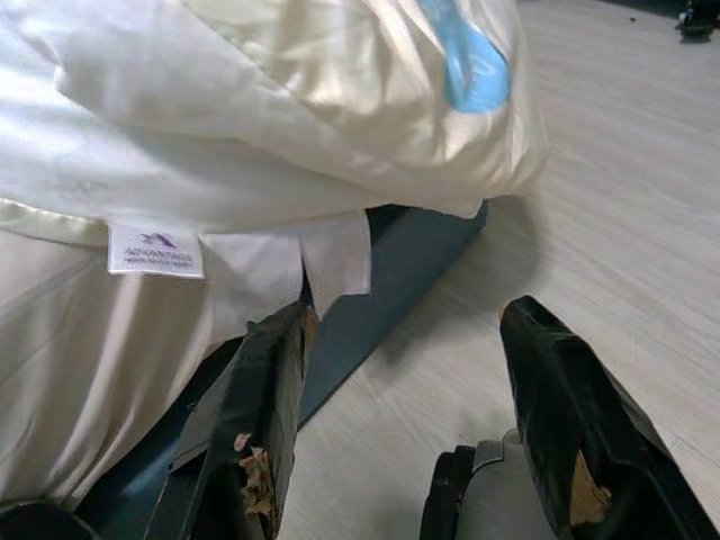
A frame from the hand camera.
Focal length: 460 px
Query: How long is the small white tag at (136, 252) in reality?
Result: 39 mm
